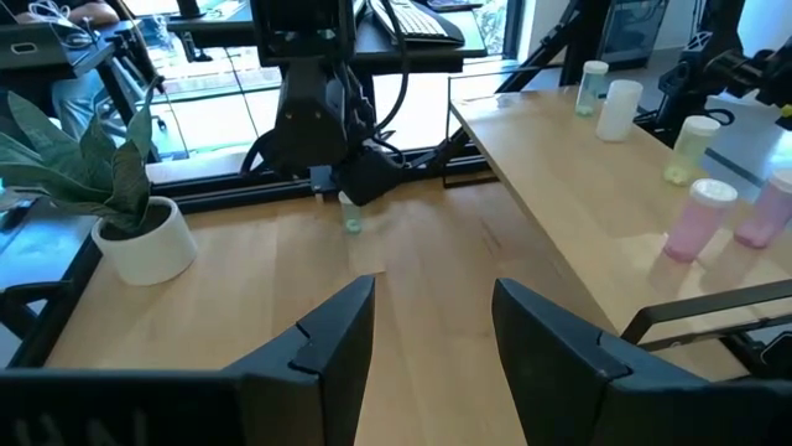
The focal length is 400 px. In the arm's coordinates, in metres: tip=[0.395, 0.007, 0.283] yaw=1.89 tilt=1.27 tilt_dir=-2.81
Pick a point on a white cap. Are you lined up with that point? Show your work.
White cap: at (713, 192)
Where the gripper would land if it went straight down: below the picture
Error right in the picture ≈ 0.204 m
Error up in the picture ≈ 0.159 m
Picture right, in the arm's axes = (cos(yaw), sin(yaw)) = (cos(1.89), sin(1.89)) = (-0.314, 0.949)
Picture up, in the arm's axes = (-sin(yaw), cos(yaw)) = (-0.949, -0.314)
Move = error right · picture right + error up · picture up = 0.204 · (-0.314, 0.949) + 0.159 · (-0.949, -0.314) = (-0.215, 0.144) m
Target = tip + move = (0.395, 0.007) + (-0.215, 0.144) = (0.180, 0.151) m
Length of the move = √((-0.215)² + 0.144²) = 0.259 m
Lined up (within 0.02 m)? 0.259 ≥ 0.02, so no
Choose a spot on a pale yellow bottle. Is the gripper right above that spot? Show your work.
Pale yellow bottle: at (699, 128)
Where the gripper would land if it went straight down: below the picture
Error right in the picture ≈ 0.251 m
Error up in the picture ≈ 0.256 m
Picture right, in the arm's axes = (cos(yaw), sin(yaw)) = (cos(1.89), sin(1.89)) = (-0.314, 0.949)
Picture up, in the arm's axes = (-sin(yaw), cos(yaw)) = (-0.949, -0.314)
Move = error right · picture right + error up · picture up = 0.251 · (-0.314, 0.949) + 0.256 · (-0.949, -0.314) = (-0.322, 0.158) m
Target = tip + move = (0.395, 0.007) + (-0.322, 0.158) = (0.073, 0.165) m
Length of the move = √((-0.322)² + 0.158²) = 0.359 m
Lined up (within 0.02 m)? 0.359 ≥ 0.02, so no
